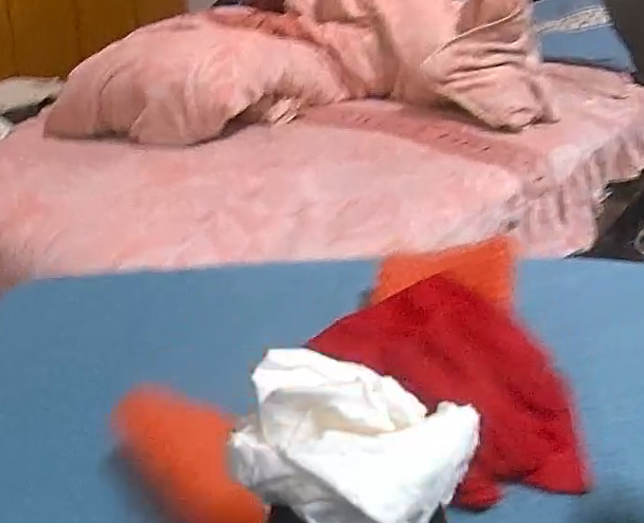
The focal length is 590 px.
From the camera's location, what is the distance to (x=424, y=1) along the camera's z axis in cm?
119.9

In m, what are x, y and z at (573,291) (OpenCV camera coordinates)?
(0.183, 0.018, 0.400)

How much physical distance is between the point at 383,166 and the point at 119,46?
0.650 meters

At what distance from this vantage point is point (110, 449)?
276 mm

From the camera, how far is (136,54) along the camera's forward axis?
987 mm

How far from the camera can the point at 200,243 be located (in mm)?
601

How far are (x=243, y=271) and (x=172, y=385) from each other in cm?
13.5

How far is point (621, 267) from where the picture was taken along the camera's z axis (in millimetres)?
437

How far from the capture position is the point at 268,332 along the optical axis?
1.198 feet

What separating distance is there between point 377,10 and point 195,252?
0.857 meters

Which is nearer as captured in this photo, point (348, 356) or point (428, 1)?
point (348, 356)

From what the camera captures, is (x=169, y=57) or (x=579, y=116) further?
(x=579, y=116)

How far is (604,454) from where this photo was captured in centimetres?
25.8

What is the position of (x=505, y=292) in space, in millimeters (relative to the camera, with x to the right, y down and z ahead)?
(102, 16, 315)

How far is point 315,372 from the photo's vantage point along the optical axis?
0.110m

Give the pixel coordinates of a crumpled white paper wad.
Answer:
(355,453)

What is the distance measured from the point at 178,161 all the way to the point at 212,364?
606 millimetres

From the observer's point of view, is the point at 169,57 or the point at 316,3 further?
the point at 316,3
